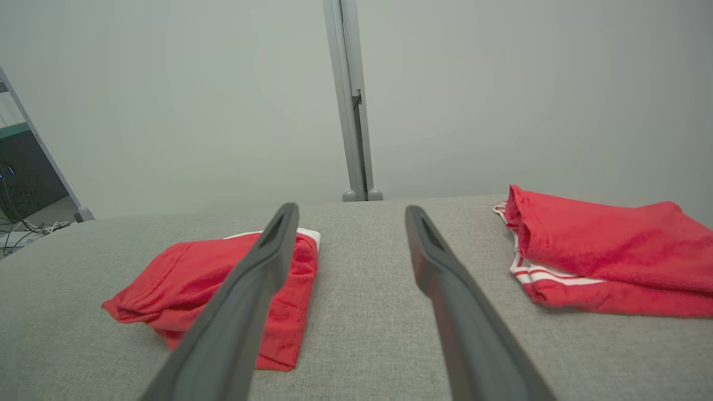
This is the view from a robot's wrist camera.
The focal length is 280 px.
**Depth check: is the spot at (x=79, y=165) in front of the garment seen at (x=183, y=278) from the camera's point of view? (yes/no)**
no

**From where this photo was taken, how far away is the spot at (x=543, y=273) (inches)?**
9.2 in

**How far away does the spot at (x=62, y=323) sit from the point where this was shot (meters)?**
0.268 m

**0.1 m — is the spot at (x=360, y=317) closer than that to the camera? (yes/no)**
no

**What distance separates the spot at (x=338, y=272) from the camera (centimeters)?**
29.0 cm

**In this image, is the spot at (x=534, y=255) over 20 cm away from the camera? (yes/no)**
yes

